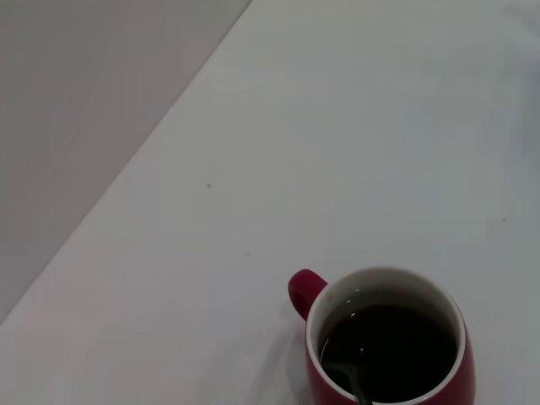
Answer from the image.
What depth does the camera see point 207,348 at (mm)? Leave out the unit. 383
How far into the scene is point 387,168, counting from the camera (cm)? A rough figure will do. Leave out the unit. 45
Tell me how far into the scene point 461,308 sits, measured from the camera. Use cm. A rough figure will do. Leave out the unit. 35
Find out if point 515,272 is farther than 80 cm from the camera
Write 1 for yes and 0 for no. 0
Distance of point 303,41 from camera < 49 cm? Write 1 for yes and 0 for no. 0
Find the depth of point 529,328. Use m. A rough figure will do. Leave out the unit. 0.33
